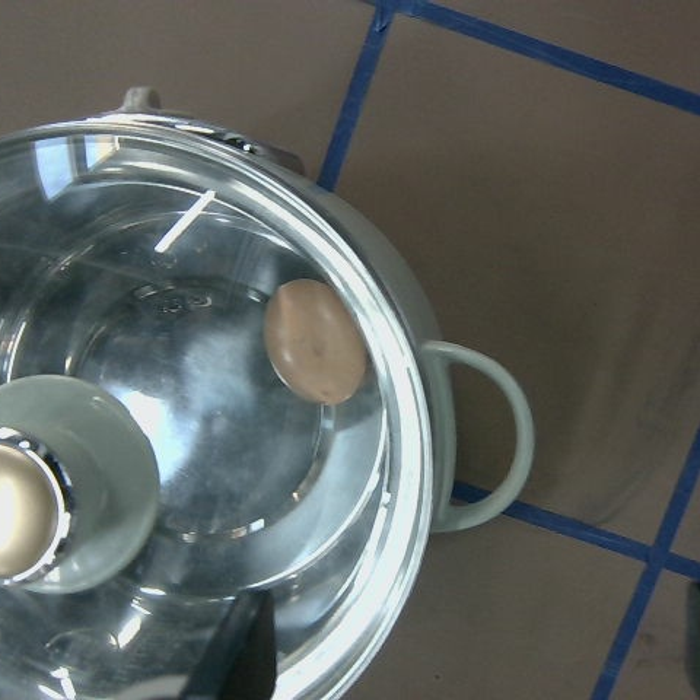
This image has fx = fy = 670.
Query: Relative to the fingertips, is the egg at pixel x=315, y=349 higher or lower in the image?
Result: higher
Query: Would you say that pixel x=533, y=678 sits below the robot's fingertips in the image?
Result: yes
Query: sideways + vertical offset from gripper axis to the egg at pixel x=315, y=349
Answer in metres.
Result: left 0.060, then up 0.046
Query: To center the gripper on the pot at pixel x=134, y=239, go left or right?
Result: left
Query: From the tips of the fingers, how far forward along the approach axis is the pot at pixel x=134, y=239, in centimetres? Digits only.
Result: 14.0
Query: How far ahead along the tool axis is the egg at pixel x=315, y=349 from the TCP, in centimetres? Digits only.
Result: 13.9
